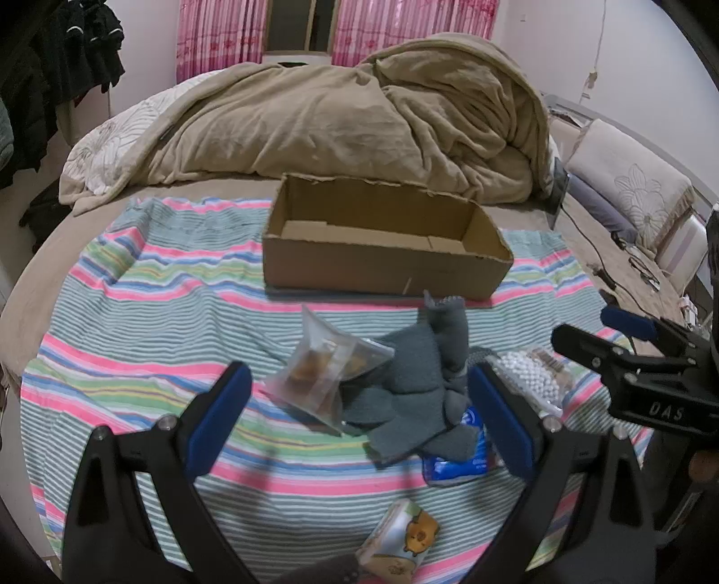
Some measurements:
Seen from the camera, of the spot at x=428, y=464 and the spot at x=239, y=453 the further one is the spot at x=428, y=464.
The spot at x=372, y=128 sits 461 millimetres from the camera.
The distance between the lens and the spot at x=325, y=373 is 175 millimetres.
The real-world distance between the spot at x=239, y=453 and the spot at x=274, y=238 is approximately 172 millimetres.
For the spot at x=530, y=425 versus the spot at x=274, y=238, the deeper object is the spot at x=274, y=238.
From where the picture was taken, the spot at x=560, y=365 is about 203 millimetres away.
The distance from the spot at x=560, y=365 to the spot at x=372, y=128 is 489 millimetres.
